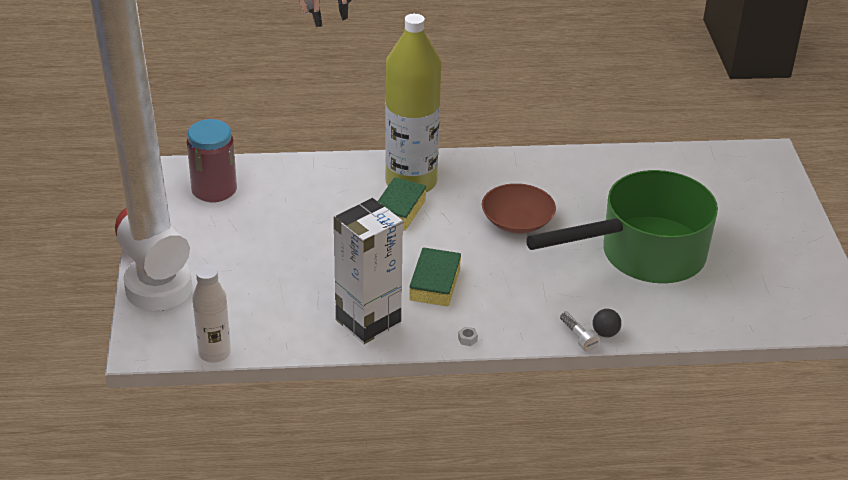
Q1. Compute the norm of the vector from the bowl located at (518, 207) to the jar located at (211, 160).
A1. about 51cm

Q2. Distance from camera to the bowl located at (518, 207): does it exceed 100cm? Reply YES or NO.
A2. YES

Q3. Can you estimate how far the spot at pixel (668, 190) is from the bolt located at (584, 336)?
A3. about 35cm

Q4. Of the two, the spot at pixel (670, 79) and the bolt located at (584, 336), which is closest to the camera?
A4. the bolt located at (584, 336)

